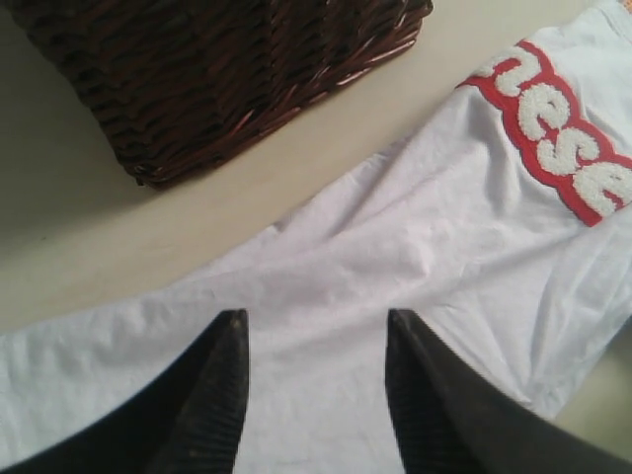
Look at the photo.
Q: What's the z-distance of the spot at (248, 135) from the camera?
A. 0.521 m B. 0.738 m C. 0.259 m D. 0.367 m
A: D
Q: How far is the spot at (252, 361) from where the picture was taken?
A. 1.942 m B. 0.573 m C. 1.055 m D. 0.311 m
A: D
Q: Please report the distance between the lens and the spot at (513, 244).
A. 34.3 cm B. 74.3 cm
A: A
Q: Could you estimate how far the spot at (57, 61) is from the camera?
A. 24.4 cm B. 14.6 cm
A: A
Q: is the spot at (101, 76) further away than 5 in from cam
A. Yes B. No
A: A
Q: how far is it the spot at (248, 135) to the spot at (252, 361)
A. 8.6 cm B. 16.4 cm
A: B
